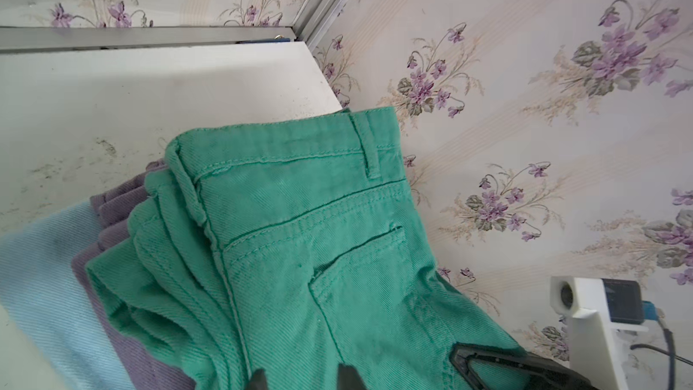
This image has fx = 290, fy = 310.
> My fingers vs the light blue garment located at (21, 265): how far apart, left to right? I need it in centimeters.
Best guess: 16.0 centimetres to the left.
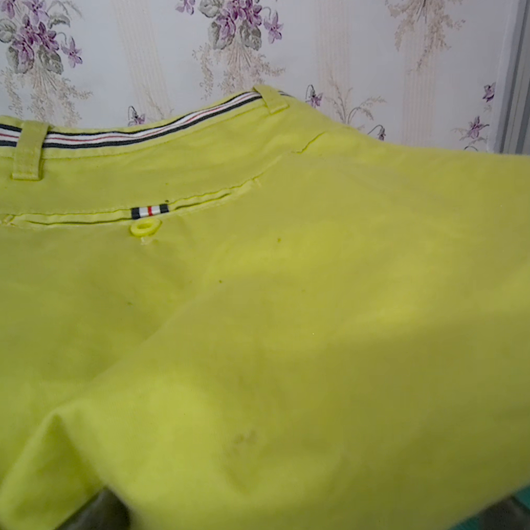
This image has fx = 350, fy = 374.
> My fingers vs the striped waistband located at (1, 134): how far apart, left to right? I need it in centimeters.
Best guess: 20.3 centimetres to the left.
